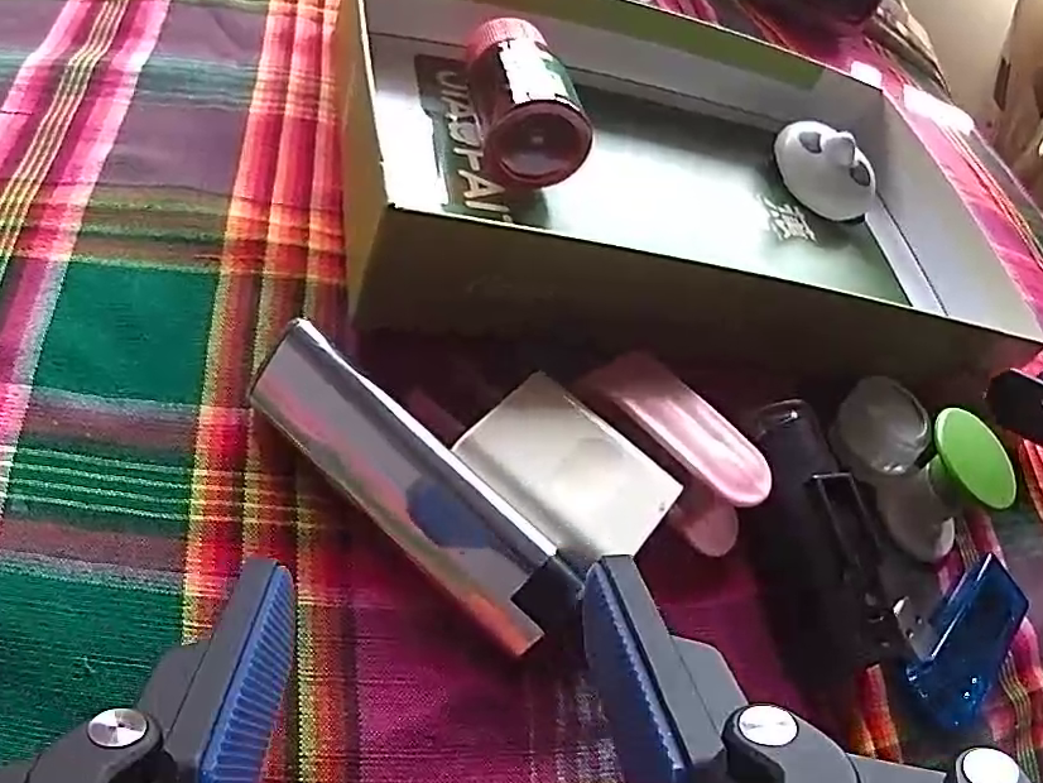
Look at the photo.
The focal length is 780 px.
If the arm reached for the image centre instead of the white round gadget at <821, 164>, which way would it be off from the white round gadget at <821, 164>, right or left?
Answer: left
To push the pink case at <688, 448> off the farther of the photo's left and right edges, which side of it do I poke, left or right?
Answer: right
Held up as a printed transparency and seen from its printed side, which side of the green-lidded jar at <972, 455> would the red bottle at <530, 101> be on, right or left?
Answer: left
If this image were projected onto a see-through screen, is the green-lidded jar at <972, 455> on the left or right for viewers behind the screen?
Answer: left
